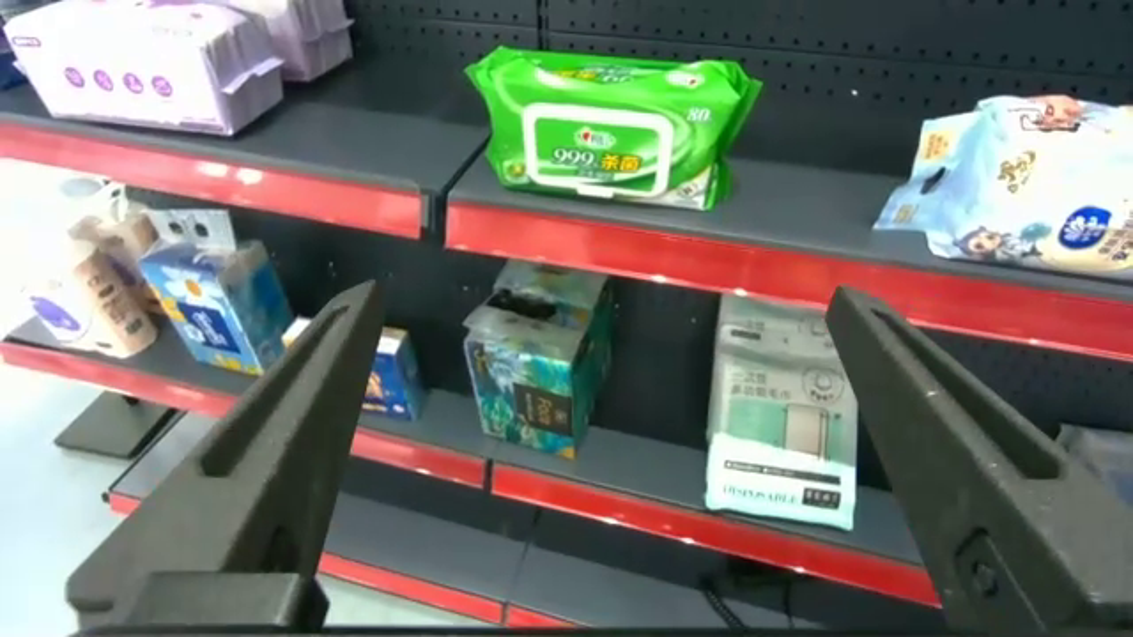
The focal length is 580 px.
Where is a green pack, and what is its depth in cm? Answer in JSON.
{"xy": [611, 121], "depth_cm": 42.7}
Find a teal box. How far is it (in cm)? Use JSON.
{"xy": [540, 363], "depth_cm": 64.2}
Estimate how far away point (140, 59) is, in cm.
51.4
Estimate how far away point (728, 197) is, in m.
0.49
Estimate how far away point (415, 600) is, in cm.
97.0
